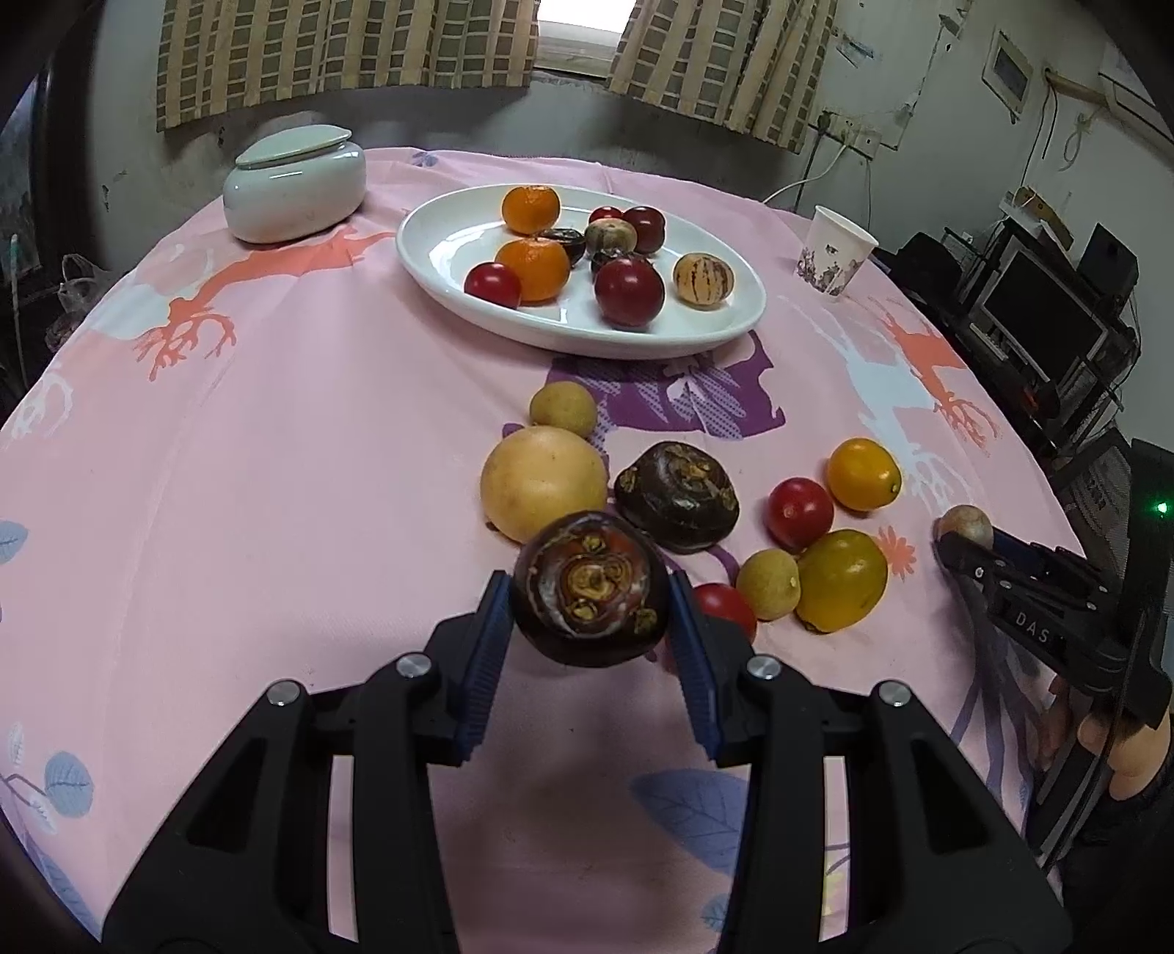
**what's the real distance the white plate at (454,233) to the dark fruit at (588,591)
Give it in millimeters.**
It's about 298 mm.

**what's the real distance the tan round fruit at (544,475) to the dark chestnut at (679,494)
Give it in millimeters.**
It's about 49 mm.

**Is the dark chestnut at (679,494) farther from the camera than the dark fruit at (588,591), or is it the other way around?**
The dark chestnut lies farther out.

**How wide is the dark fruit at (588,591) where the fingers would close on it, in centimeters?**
roughly 3.9 cm

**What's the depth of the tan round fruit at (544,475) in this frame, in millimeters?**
Around 151 mm.

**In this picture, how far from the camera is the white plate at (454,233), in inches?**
The white plate at (454,233) sits about 11.7 in away.

